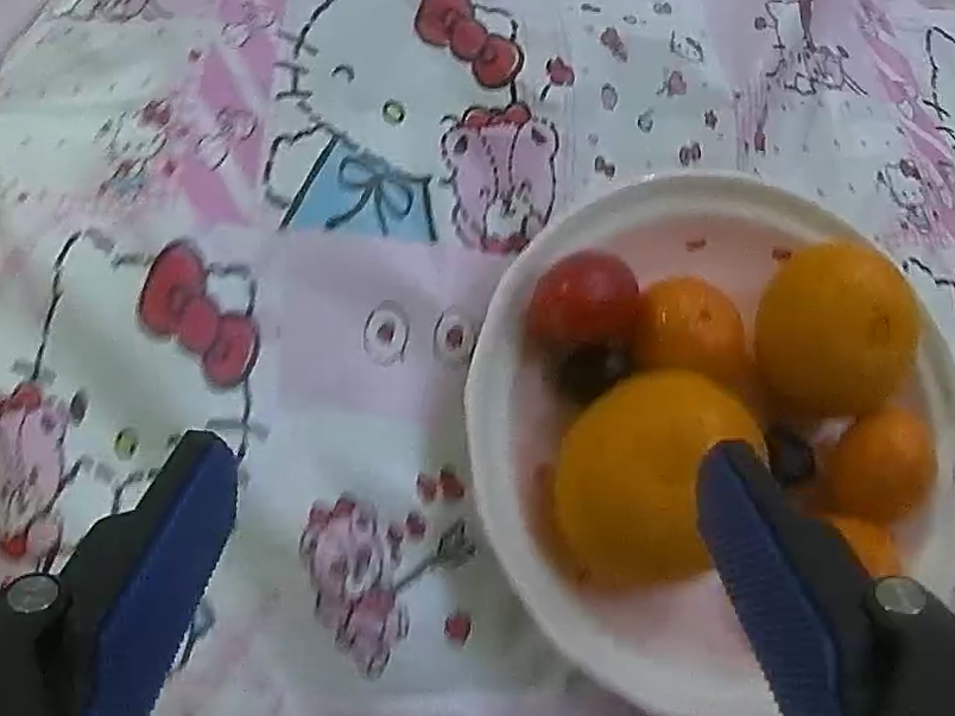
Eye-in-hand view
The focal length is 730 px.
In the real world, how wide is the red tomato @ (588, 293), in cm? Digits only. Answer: 3.5
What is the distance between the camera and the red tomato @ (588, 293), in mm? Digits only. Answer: 222
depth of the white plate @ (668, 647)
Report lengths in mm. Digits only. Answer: 199
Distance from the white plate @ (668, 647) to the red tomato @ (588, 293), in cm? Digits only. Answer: 11.6
